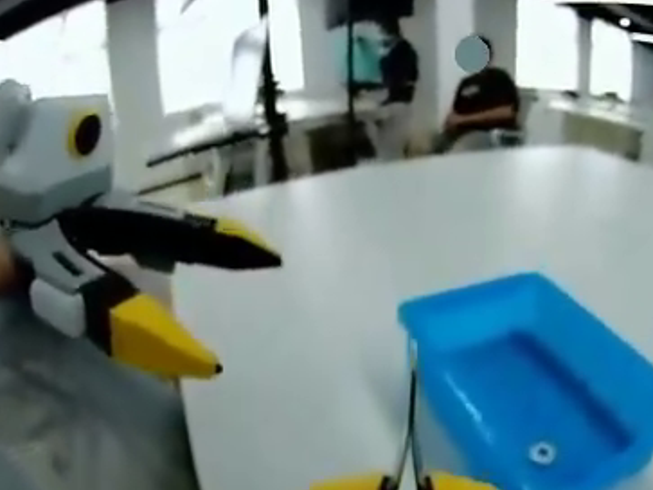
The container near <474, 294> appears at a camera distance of 26.1 cm.
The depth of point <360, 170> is 78.8 cm.
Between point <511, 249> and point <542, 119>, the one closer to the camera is point <511, 249>.
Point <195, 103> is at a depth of 372.6 cm.
